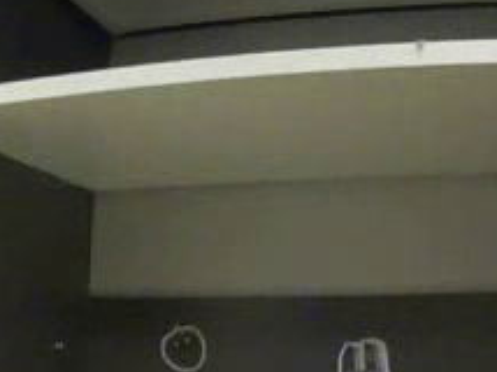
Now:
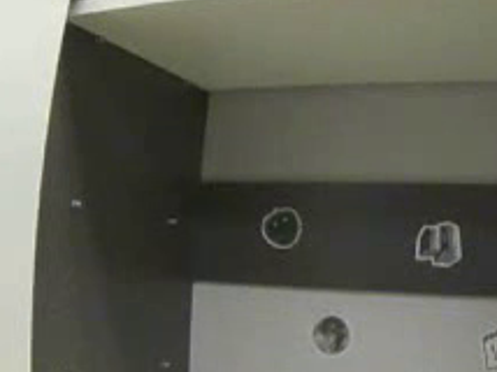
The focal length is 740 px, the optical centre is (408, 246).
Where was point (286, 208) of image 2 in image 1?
[188, 327]
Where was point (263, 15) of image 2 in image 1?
[159, 105]
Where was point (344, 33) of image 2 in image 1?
[248, 128]
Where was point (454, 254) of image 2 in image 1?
out of view
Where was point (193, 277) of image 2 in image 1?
out of view
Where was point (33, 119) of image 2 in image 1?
out of view
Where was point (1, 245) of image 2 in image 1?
out of view
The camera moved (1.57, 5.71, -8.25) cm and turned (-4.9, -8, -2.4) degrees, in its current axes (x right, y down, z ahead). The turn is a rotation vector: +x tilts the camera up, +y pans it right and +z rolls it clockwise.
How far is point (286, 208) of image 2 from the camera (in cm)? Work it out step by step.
In image 1: (188, 327)
Lens distortion: too large to triangulate
Depth: about 72.0 cm
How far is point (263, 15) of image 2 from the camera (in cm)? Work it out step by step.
In image 1: (159, 105)
Lens distortion: too large to triangulate
Depth: about 52.6 cm
